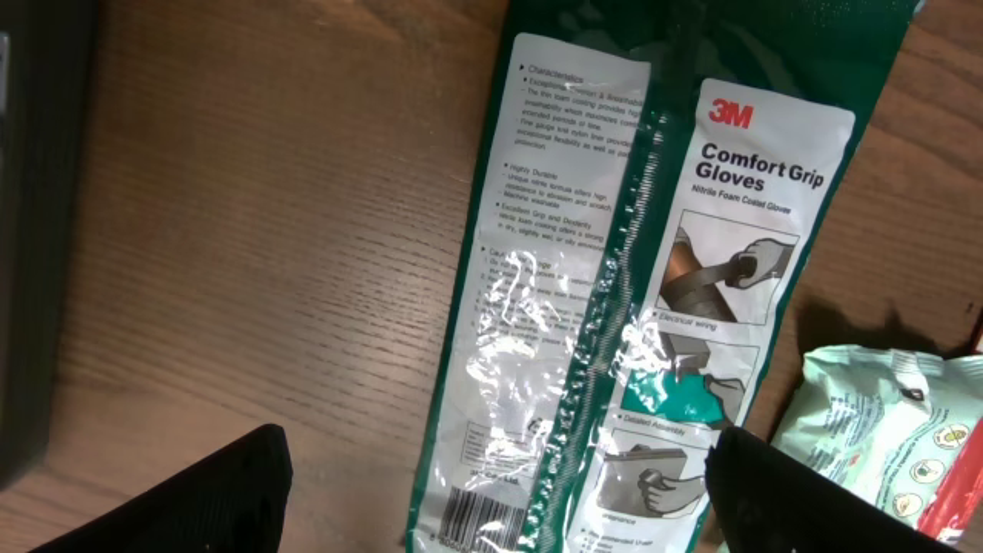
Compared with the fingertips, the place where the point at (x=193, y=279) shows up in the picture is higher.
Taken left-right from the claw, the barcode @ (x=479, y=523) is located 0.7cm to the left.
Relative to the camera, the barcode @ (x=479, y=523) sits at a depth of 22.9cm.
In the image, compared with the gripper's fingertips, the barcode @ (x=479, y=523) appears lower.
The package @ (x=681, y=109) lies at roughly 17.8cm from the camera.
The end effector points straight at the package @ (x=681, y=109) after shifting 6.7cm to the right and 4.8cm up.
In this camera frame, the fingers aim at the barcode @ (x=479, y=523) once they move down.
